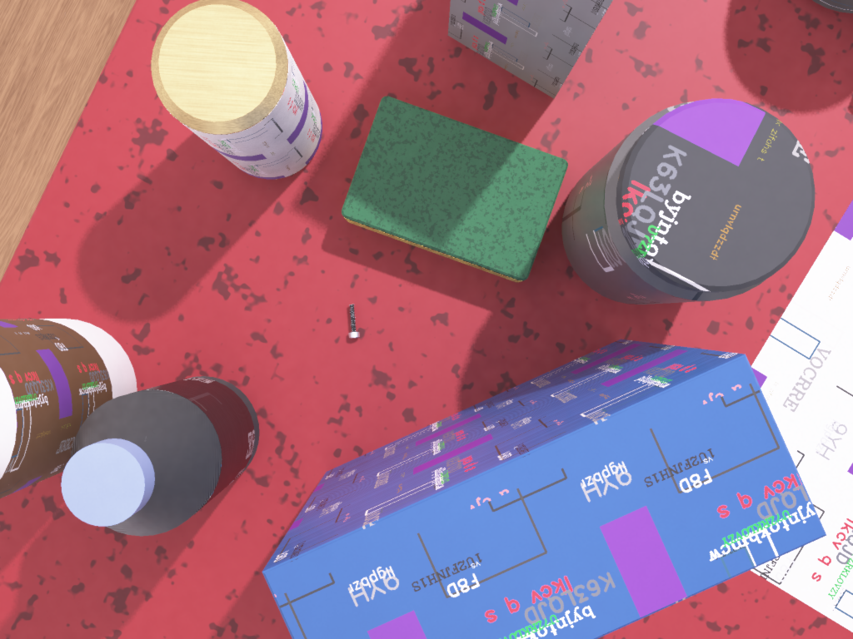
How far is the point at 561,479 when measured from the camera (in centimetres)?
31.0

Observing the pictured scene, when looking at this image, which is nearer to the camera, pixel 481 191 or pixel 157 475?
pixel 157 475

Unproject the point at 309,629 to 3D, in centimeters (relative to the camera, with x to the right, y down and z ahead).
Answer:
(-3.7, 9.8, 31.0)

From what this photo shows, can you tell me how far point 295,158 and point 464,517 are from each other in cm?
22.9

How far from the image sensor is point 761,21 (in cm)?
51.0

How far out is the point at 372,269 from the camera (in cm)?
51.0

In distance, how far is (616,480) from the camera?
310 mm

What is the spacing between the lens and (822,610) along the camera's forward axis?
511 mm

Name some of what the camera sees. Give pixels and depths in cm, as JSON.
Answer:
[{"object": "bolt", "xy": [353, 324], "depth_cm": 50.6}, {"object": "jar", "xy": [691, 206], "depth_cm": 36.3}]

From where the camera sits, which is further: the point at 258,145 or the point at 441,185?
the point at 441,185

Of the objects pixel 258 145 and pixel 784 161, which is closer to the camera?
pixel 784 161

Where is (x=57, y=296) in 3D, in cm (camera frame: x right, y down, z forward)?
(-19.1, -1.2, 51.0)

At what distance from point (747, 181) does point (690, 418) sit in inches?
4.10

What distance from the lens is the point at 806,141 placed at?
1.673ft

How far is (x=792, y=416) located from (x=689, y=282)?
0.185m

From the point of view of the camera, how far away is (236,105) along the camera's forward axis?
37.6 centimetres

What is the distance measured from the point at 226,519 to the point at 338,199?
177mm

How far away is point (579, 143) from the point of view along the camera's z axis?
510 millimetres
